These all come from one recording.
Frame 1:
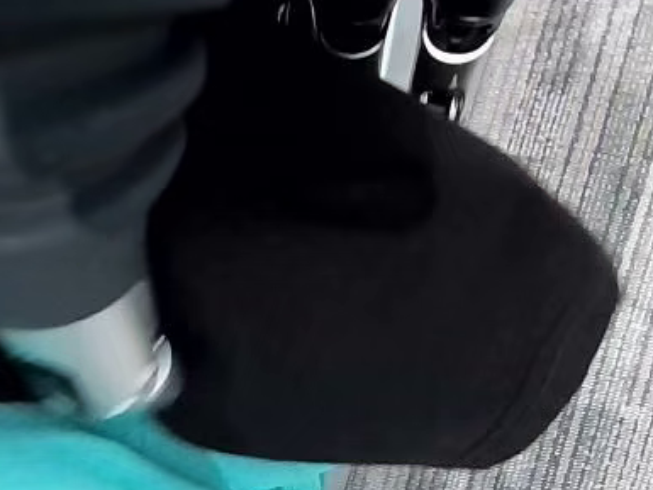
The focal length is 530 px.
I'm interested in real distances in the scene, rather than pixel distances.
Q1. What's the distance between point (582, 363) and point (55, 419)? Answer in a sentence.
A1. The Euclidean distance from point (582, 363) to point (55, 419) measures 11.5 centimeters.

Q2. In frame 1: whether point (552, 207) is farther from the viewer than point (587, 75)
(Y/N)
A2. N.

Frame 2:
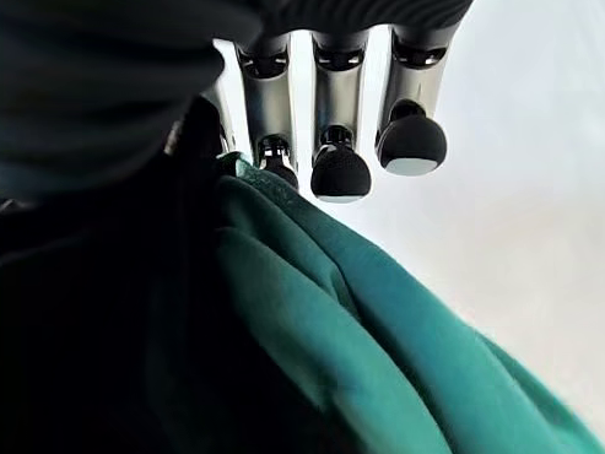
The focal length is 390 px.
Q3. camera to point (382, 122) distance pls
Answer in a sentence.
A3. The camera sees point (382, 122) at a depth of 12.8 centimeters.

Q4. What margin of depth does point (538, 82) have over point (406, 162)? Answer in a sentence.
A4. Along the viewing axis, point (538, 82) lies beyond point (406, 162) by 22.7 centimeters.

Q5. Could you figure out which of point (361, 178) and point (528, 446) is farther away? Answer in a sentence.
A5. Of point (361, 178) and point (528, 446), the one sitting further away is point (361, 178).

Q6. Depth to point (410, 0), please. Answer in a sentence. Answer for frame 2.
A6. Along the camera's viewing axis, point (410, 0) is 7.7 centimeters out.

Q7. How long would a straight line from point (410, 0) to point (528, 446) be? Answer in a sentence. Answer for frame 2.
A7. Point (410, 0) and point (528, 446) sit about 8.5 centimeters from each other.

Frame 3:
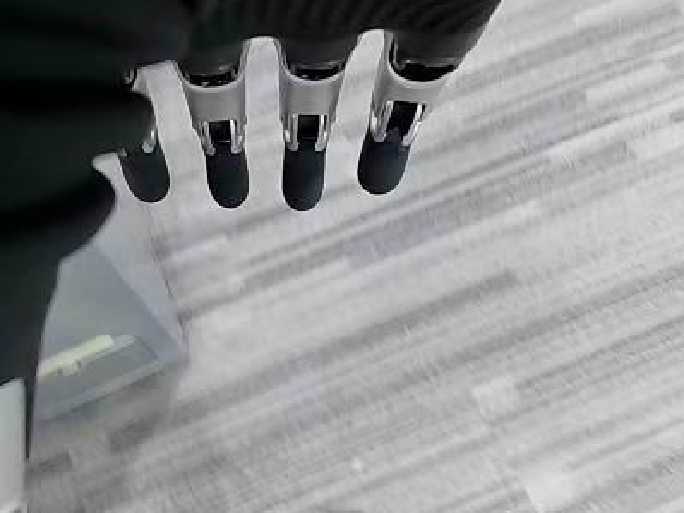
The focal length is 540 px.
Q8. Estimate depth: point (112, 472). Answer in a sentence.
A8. The distance between the camera and point (112, 472) comes out to 54.8 centimeters.

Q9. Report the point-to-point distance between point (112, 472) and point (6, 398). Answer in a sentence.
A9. As the crow flies, point (112, 472) to point (6, 398) is 56.6 centimeters.

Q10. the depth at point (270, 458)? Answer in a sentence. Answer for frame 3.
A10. From where the picture was taken, point (270, 458) is about 56.4 centimeters away.

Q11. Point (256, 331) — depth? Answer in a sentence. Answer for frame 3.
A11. The camera is separated from point (256, 331) by 64.2 centimeters.

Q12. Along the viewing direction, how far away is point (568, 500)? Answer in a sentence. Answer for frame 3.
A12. Point (568, 500) is at a depth of 56.6 centimeters.

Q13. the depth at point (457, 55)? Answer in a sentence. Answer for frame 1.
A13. Along the camera's viewing axis, point (457, 55) is 13.3 centimeters out.

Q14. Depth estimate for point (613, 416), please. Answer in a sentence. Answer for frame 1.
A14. The scene depth at point (613, 416) is 33.0 centimeters.

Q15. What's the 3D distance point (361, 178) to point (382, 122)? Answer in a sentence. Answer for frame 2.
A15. Point (361, 178) and point (382, 122) sit about 2.0 centimeters from each other.

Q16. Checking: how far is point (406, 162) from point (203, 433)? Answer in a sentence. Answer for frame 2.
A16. Point (203, 433) lies at a distance from point (406, 162) of about 9.2 centimeters.

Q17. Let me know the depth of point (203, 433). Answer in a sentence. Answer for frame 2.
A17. From the lens, point (203, 433) is about 7.1 centimeters away.

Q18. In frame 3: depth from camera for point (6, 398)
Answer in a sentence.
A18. The distance between the camera and point (6, 398) comes out to 6.8 centimeters.

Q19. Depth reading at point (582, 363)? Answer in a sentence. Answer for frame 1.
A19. Point (582, 363) sits 12.6 centimeters from the camera.

